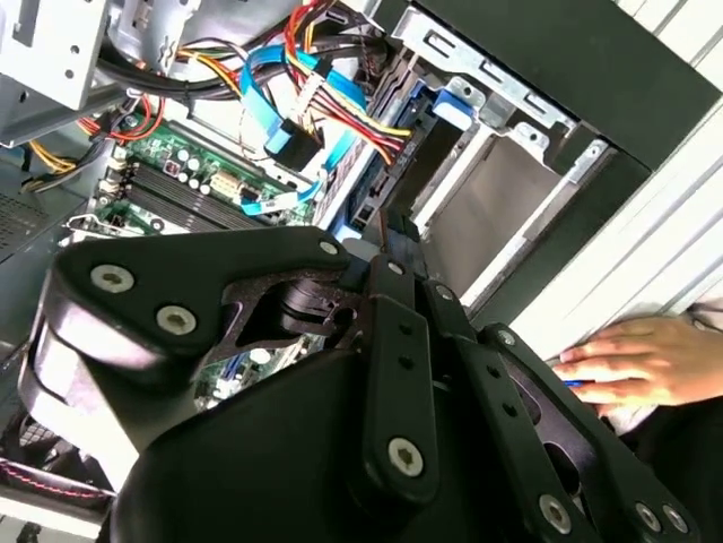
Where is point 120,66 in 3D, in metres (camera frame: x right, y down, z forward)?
(-0.134, -0.113, 0.247)

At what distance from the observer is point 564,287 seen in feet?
1.40

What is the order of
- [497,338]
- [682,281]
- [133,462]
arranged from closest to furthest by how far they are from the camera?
[133,462] < [497,338] < [682,281]

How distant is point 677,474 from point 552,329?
1.481ft

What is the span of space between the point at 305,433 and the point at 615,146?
0.591 ft

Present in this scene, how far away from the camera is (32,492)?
0.31 meters

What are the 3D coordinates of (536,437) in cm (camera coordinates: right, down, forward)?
(3.2, 3.1, 8.2)

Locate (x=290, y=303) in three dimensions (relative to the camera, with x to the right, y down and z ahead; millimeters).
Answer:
(-17, 8, 111)

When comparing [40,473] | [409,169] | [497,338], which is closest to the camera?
[497,338]

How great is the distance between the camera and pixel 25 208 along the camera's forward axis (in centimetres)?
33.0

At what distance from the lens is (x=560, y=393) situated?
10.7 cm

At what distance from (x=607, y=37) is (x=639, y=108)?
0.03 metres

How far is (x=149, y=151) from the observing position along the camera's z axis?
0.34 metres

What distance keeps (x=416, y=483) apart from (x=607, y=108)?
172 mm

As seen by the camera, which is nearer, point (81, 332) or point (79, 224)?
point (81, 332)

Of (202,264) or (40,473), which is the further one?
(40,473)

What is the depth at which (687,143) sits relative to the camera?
1.166 ft

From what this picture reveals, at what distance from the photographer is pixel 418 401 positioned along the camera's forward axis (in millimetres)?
77

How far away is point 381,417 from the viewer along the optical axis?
6.9cm

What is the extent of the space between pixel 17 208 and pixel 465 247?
1.071 ft

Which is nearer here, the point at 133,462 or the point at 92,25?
the point at 133,462

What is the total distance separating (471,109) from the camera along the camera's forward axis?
0.19 metres

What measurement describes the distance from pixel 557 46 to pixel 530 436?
14.7cm
